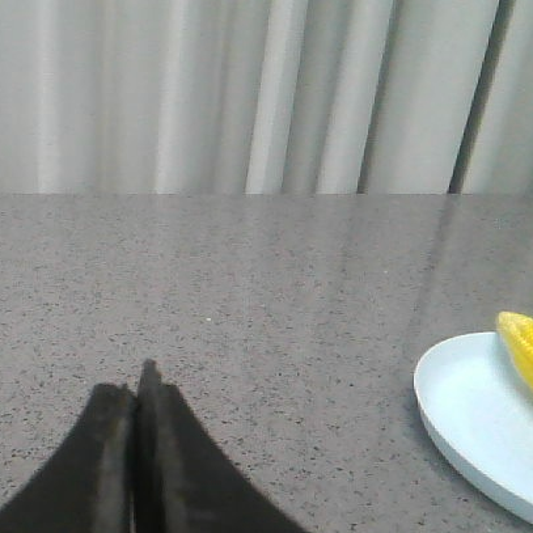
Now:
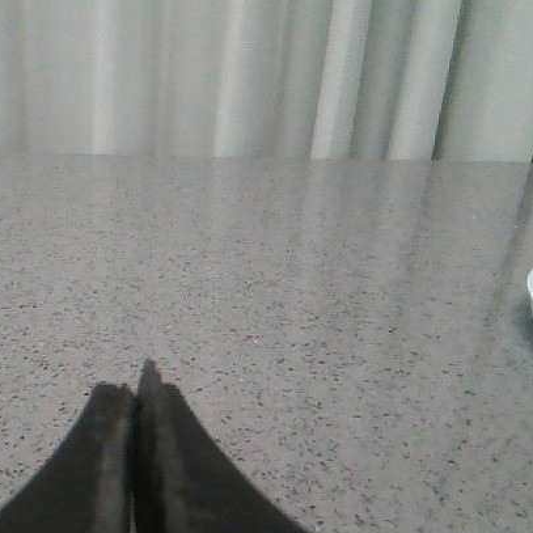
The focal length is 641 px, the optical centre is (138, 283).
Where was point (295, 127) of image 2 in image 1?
[232, 162]
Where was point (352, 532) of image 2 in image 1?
out of view
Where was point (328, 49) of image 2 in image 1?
[261, 90]
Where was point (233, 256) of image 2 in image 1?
[169, 328]
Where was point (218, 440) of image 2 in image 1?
out of view
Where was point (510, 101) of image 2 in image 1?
[429, 135]
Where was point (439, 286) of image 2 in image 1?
[347, 360]
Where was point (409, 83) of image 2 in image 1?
[336, 120]
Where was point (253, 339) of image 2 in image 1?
hidden
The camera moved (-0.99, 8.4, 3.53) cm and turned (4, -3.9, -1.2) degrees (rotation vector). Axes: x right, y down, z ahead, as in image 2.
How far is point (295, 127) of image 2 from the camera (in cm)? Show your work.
Same point in image 1: (232, 162)
Lens distortion: small
Without the rotation = (232, 162) rotated by (-4, 3.9, 1.2) degrees = (278, 209)
Disparity in y = 209 - 127 = 82 px
Pixels from centre = 209 - 283 = -74 px
Depth = (focal length · move down - pixels from centre · move ahead) / disparity = (641 · 8.4 - (-74) · 3.53) / 82 = (5384.4 - (-261.22)) / 82 = 5645.62 / 82 = 68.8 cm
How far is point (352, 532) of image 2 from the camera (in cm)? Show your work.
Same point in image 1: out of view, so can't triangulate
Depth by eye ≈ 20.7 cm
